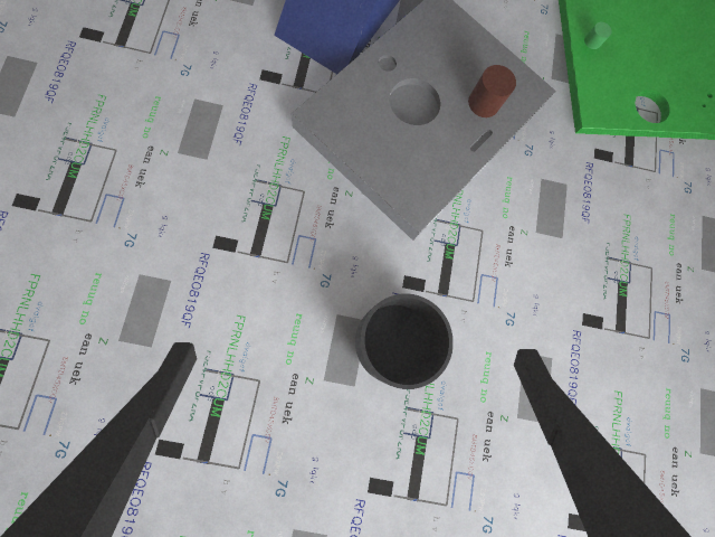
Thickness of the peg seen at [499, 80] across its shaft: 0.029 metres
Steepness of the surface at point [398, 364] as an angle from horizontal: 0 deg
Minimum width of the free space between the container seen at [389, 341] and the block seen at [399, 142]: 0.056 metres
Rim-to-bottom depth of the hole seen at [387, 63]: 0.004 metres
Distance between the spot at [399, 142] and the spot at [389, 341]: 0.171 metres
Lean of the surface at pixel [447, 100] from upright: 90 deg
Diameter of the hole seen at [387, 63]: 0.017 metres
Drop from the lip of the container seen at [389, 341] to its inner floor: 0.043 metres
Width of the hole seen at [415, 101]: 0.046 metres
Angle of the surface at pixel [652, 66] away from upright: 90 deg
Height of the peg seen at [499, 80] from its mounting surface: 0.032 metres
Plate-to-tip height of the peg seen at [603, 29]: 0.016 metres
